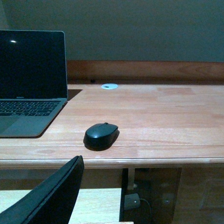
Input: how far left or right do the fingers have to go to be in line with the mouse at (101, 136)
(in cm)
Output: Approximately 8.5 centimeters to the left.
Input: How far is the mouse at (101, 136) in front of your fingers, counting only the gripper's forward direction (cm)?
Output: 22.7 centimeters in the pointing direction.
